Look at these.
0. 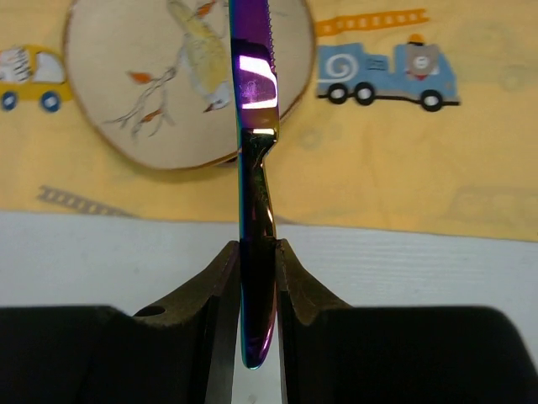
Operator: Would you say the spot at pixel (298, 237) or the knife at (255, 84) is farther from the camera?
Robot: The spot at pixel (298, 237)
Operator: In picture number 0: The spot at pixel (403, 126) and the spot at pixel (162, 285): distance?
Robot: Around 9.2 inches
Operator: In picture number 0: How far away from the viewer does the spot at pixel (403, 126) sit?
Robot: Around 10.4 inches
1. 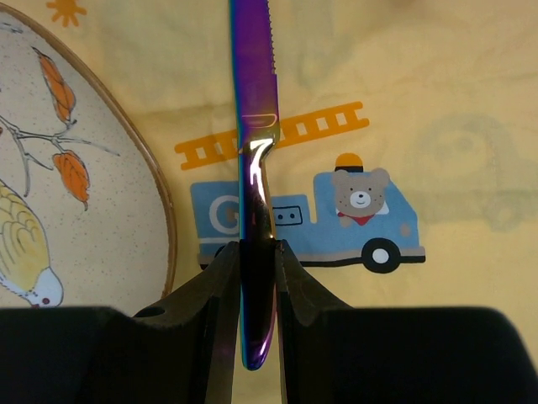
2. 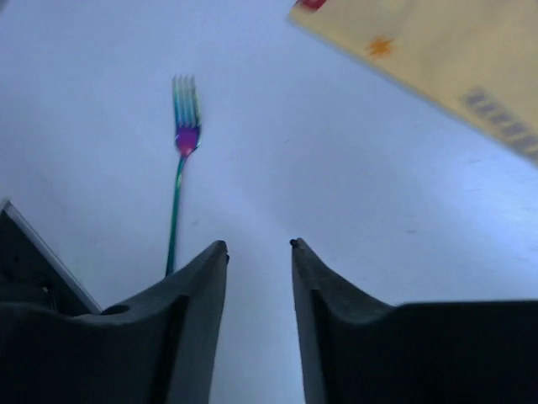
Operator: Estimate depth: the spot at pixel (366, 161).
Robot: Around 9.5 inches
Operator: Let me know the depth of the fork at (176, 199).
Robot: Around 11.0 inches
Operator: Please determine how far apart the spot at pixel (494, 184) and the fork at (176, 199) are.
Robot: Around 9.3 inches
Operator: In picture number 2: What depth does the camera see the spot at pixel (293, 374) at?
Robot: Around 9.5 inches
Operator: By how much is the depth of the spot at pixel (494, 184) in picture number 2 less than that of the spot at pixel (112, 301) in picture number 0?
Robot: 2.3 inches
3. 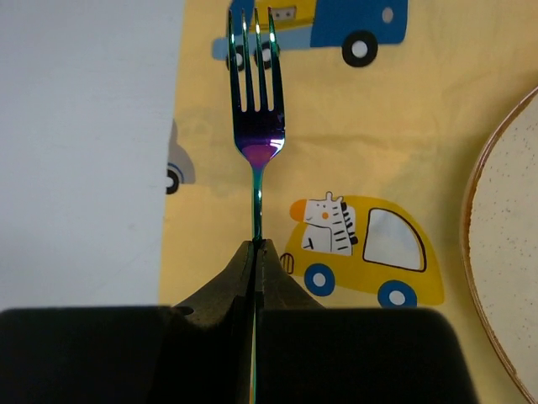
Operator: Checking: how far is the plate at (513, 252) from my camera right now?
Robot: Around 5.7 inches
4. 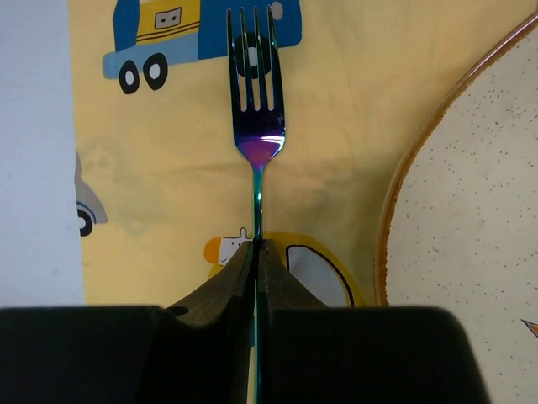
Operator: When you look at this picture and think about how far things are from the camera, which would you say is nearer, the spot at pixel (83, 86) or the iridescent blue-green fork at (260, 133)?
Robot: The iridescent blue-green fork at (260, 133)
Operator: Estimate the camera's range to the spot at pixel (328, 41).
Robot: Around 5.2 inches
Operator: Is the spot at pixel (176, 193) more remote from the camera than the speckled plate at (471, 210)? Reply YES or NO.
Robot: YES
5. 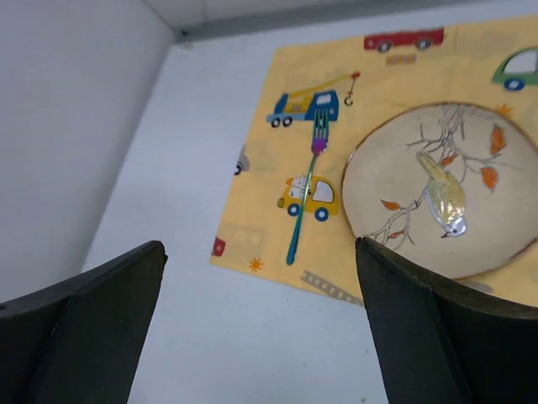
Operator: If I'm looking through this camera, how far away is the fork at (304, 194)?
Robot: Around 17.2 inches
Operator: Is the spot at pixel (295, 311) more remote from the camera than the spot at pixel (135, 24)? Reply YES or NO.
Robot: NO
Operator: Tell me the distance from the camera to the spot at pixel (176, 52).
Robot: Around 27.1 inches
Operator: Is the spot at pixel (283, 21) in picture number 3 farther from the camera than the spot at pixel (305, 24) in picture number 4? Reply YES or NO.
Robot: YES
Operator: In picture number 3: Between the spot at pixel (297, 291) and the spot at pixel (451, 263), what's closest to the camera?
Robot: The spot at pixel (297, 291)
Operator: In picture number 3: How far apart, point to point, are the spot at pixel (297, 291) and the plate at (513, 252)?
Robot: Around 4.5 inches
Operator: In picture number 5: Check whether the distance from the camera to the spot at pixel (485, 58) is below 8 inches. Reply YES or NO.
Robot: NO
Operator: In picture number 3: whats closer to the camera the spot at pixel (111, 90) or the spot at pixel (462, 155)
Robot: The spot at pixel (462, 155)
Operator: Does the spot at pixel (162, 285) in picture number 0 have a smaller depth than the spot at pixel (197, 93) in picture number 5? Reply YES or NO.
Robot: YES
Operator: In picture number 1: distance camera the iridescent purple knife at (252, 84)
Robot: Around 5.8 inches
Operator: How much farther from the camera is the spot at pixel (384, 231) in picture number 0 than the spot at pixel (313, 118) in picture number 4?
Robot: 4.9 inches
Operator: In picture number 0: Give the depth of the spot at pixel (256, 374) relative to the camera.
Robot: Around 10.4 inches
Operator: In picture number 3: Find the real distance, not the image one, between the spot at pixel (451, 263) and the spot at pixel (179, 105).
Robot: Around 7.4 inches
